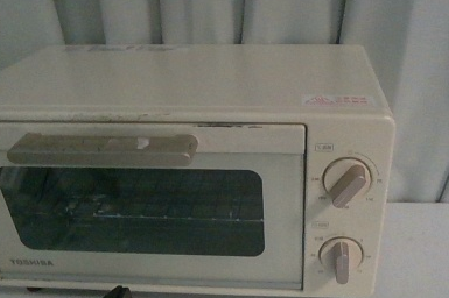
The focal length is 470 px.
| the handle maximum length | 14 cm. |
| camera depth of the handle | 33 cm. |
